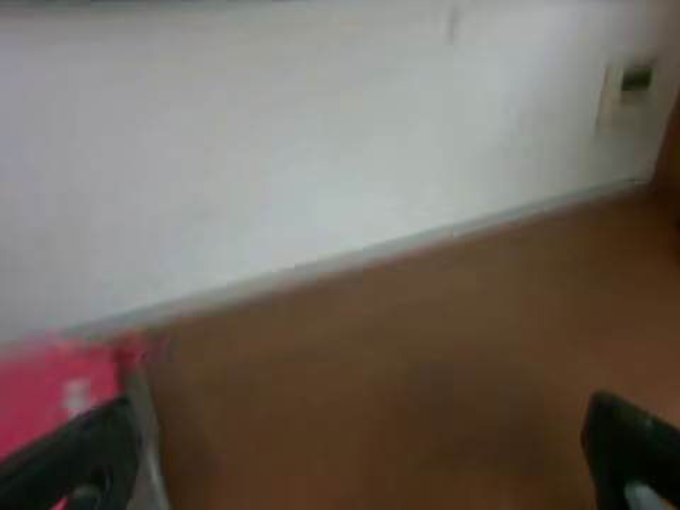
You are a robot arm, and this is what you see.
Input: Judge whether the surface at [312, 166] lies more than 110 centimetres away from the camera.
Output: No.
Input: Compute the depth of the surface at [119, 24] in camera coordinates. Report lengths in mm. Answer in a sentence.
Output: The distance between the lens and the surface at [119, 24] is 486 millimetres.
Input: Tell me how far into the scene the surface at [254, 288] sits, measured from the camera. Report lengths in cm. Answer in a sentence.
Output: The camera sees the surface at [254, 288] at a depth of 69.0 centimetres.
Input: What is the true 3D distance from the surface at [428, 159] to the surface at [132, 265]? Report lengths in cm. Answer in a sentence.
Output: The vector from the surface at [428, 159] to the surface at [132, 265] has a length of 44.9 centimetres.
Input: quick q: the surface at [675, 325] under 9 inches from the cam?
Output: No.
